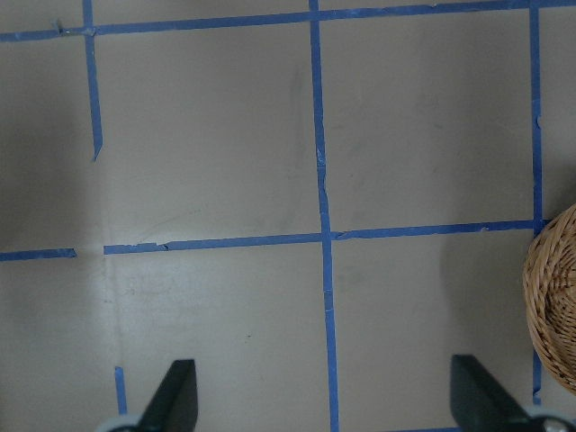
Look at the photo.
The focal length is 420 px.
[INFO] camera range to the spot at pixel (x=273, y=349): 0.482m
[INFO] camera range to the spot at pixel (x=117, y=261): 0.473m
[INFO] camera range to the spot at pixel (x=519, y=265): 0.471m
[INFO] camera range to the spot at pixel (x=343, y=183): 0.463m
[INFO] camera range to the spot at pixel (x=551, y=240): 0.394m
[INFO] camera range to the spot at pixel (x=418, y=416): 0.489m
